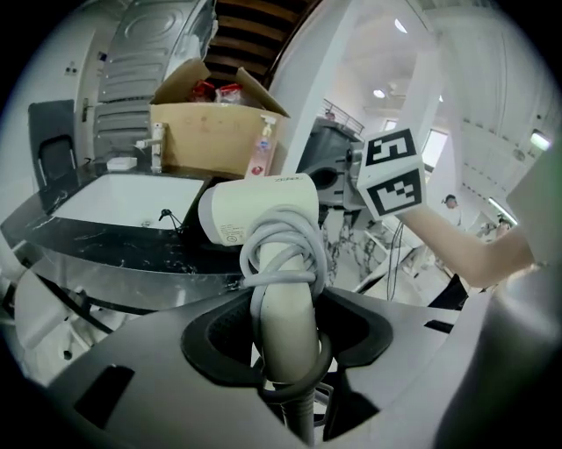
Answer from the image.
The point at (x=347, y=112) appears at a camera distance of 3.75 m.
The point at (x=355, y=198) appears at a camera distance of 0.15 m.
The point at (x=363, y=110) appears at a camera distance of 3.76 m.
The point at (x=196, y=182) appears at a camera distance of 0.39 m.
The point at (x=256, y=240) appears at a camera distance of 0.11 m.
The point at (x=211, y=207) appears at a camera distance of 0.11 m.
